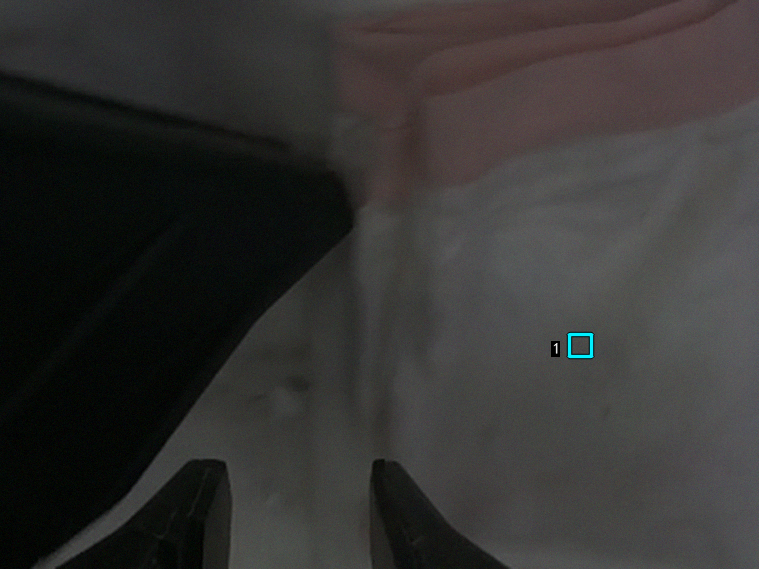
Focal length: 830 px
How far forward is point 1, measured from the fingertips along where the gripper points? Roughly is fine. approx. 24 millimeters
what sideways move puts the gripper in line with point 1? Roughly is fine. right: 53 millimeters
